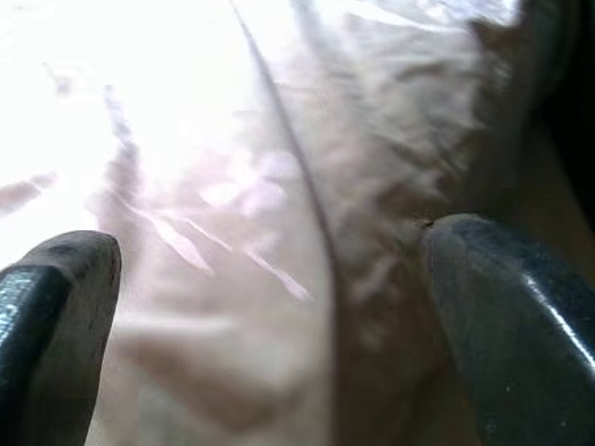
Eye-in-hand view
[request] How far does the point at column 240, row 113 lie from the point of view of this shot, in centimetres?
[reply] 24.7
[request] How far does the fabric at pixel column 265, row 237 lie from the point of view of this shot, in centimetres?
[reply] 19.6
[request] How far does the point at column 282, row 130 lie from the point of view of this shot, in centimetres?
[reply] 23.8
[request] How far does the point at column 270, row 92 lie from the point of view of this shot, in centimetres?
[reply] 25.7
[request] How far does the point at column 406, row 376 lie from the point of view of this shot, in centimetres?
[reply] 22.8
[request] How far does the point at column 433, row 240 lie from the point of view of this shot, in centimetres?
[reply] 10.1
